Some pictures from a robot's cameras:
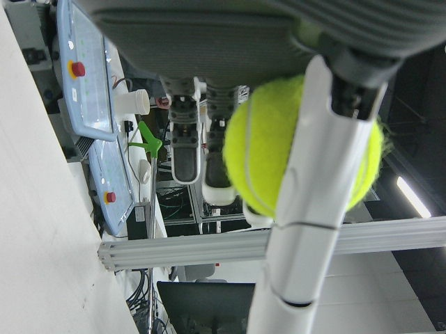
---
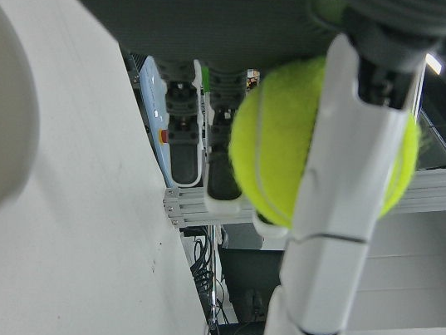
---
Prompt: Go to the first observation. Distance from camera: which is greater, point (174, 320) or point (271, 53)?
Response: Point (174, 320) is further away.

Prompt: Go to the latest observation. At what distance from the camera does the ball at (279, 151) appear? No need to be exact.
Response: Depth: 0.10m.

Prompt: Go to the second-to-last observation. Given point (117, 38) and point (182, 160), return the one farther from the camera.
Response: Point (182, 160) is more distant.

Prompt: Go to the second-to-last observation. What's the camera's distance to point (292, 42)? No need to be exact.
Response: Its depth is about 0.08m.

